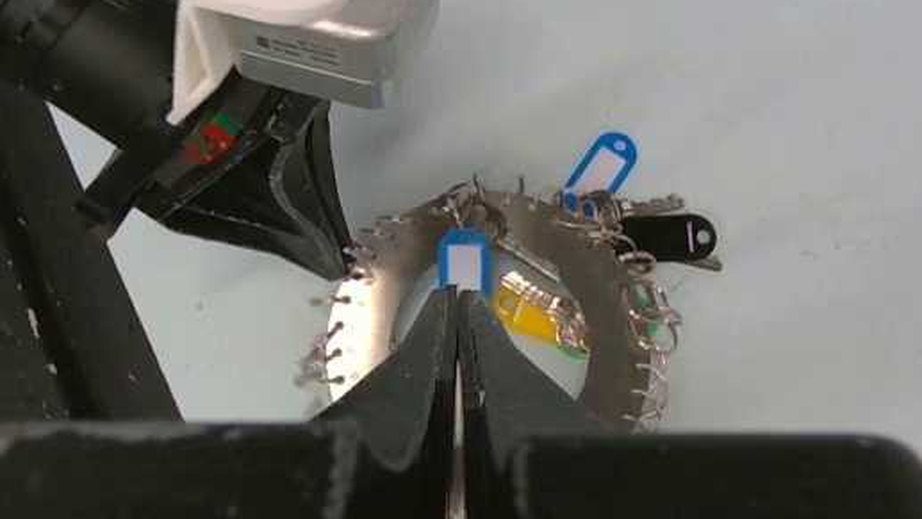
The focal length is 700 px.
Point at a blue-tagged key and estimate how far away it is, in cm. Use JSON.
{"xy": [466, 252], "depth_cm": 32.4}
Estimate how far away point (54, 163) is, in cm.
34.9
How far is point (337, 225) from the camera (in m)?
0.297
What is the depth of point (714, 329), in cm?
31.7
